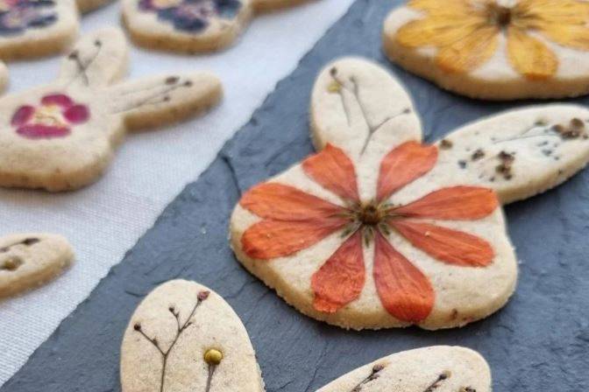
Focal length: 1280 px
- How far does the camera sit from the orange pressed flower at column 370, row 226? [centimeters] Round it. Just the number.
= 21
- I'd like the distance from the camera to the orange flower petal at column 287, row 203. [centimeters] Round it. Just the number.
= 21
